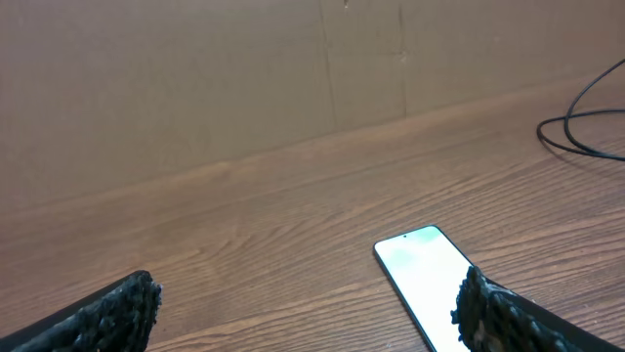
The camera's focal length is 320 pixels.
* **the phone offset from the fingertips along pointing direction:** 16 centimetres.
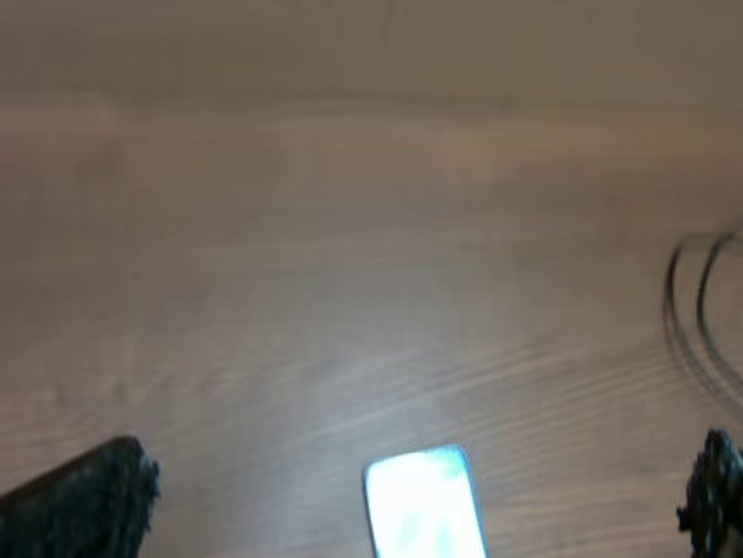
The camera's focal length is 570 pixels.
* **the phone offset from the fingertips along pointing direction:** 20 centimetres.
